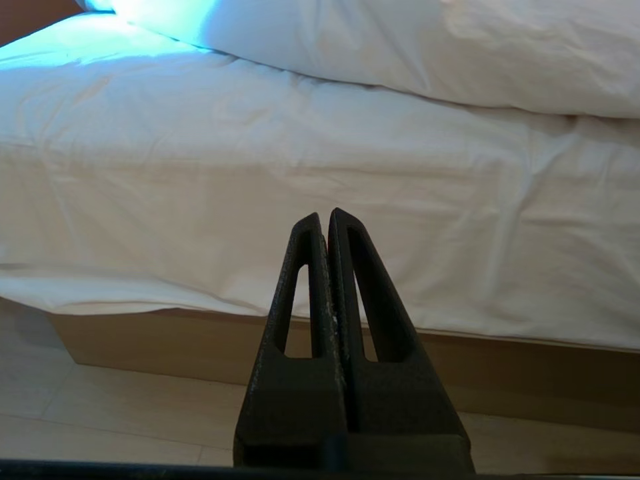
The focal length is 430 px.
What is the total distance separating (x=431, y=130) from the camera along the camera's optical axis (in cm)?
48.3

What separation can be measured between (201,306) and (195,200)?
0.515ft

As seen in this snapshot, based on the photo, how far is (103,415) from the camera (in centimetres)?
80.8

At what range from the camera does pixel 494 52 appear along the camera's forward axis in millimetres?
431

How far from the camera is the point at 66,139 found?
51.9cm

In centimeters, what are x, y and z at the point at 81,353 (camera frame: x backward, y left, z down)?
(-86.8, 49.8, 23.7)

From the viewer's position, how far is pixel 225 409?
2.691 feet

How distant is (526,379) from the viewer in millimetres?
721

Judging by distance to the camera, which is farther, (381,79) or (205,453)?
(205,453)

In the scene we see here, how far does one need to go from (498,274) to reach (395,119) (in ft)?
0.703

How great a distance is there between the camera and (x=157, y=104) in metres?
0.543

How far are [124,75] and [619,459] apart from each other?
1001 millimetres

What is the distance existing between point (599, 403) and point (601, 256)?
1.270 feet

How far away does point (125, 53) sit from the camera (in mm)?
711

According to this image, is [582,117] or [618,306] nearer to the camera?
[582,117]

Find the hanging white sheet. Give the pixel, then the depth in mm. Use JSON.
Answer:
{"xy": [193, 199], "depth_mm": 525}

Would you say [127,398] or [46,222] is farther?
[127,398]

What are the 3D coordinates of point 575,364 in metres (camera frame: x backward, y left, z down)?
(-0.675, -0.378, 0.185)
